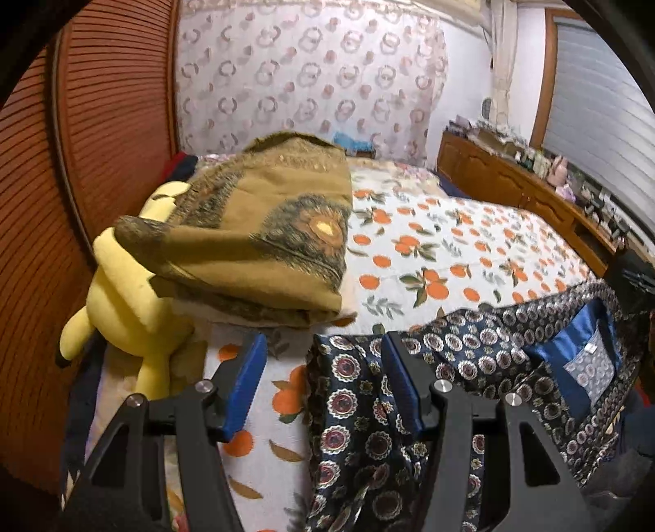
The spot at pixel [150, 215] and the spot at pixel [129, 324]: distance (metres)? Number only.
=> 0.197
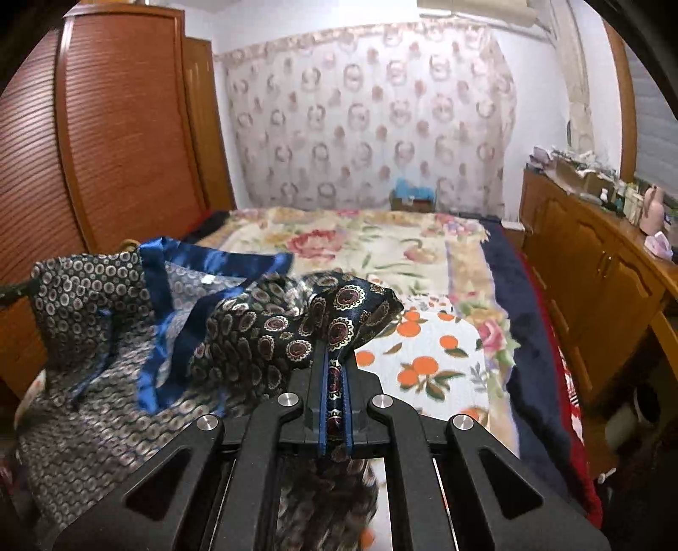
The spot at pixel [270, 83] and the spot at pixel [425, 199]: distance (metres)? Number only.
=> 1.510
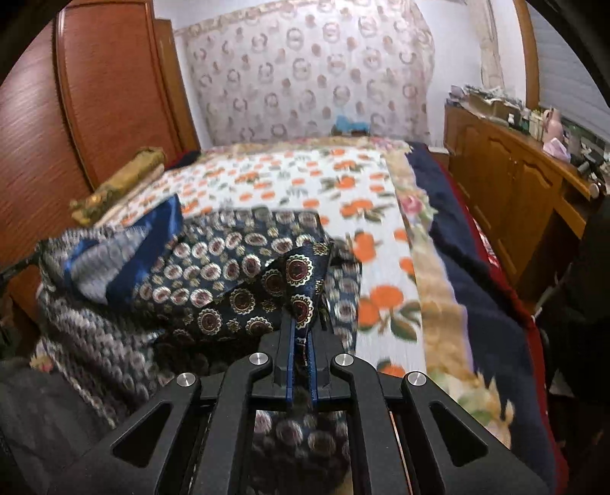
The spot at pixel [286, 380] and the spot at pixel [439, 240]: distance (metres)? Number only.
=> 0.647
